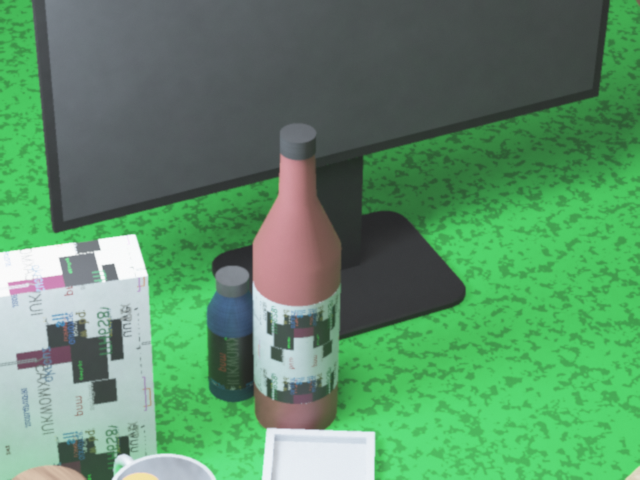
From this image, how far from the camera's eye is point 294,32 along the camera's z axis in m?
1.638

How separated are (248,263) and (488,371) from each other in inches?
10.91

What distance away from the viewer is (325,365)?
1614 mm

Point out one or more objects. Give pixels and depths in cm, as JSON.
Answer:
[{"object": "bottle", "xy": [231, 336], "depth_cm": 164.2}]

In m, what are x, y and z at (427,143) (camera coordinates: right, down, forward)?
(0.120, -0.108, 2.047)

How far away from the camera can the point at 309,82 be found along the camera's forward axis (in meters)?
1.676

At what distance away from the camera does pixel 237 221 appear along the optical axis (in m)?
1.920

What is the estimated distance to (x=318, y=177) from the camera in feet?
5.764

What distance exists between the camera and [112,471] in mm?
1594

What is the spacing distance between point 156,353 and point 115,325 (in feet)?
0.801

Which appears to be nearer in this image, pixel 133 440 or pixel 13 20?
pixel 133 440

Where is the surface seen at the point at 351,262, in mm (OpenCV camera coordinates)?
(32, 23, 1837)

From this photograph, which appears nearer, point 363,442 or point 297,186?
point 297,186

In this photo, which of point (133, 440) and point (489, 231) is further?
point (489, 231)

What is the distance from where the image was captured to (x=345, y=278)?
71.90 inches

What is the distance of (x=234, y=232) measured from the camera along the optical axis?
190.4cm

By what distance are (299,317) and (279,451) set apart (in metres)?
0.138

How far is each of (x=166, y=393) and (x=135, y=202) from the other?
0.594 feet
